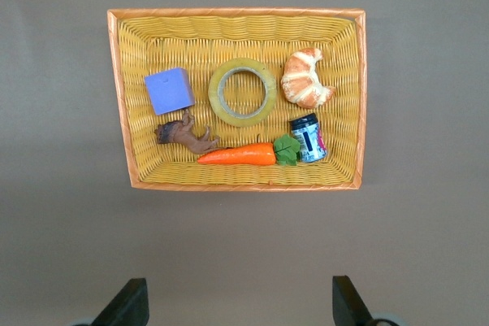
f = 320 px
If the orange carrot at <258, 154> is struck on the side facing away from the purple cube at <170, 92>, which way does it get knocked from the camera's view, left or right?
left
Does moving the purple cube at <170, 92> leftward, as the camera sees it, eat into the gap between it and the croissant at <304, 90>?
no
